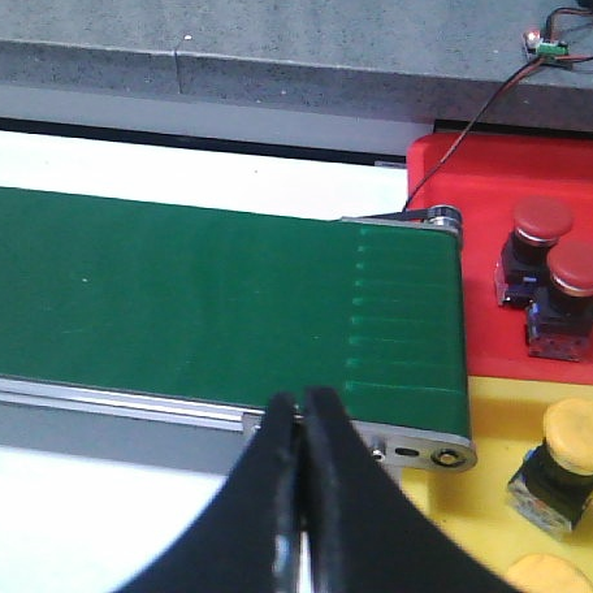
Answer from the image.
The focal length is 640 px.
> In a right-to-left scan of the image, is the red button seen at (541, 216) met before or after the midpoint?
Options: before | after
before
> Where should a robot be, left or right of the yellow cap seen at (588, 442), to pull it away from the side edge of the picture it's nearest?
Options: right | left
left
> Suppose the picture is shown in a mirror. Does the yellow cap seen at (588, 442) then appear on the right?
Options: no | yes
no
